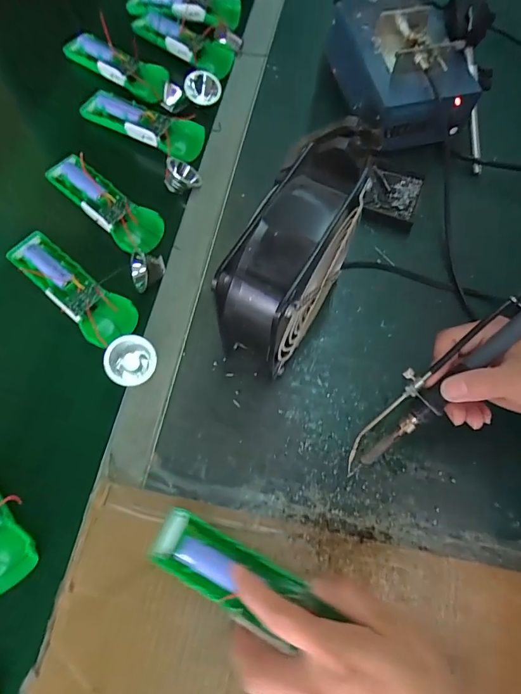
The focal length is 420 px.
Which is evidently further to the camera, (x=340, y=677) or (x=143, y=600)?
(x=143, y=600)

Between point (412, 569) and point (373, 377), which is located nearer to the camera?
point (412, 569)

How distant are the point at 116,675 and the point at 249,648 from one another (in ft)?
0.368

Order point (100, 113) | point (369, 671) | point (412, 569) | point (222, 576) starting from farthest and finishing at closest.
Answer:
1. point (100, 113)
2. point (412, 569)
3. point (222, 576)
4. point (369, 671)

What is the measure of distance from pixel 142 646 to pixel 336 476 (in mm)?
195

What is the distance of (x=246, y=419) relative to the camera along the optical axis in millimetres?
377

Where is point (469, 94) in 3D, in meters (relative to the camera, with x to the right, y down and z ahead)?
(0.208, -0.251, 0.413)

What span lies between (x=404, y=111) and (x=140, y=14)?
0.308m

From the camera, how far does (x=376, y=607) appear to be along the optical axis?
26.2 cm

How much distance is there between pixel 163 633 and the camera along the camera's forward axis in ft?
1.012

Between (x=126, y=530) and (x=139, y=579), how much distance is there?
38mm

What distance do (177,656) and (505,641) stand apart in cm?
24.2

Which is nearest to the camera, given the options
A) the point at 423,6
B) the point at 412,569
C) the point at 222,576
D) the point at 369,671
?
the point at 369,671

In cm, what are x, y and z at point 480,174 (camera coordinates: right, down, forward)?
(24.2, -19.0, 45.7)

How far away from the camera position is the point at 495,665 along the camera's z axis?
301 mm

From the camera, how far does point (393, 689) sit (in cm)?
23.0

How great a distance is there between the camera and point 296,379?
1.290 ft

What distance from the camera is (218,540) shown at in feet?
1.030

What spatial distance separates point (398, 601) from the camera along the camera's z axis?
1.051 ft

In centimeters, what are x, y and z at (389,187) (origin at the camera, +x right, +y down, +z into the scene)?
(14.1, -17.5, 45.5)

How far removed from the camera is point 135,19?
1.532ft

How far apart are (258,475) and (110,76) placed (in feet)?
1.460
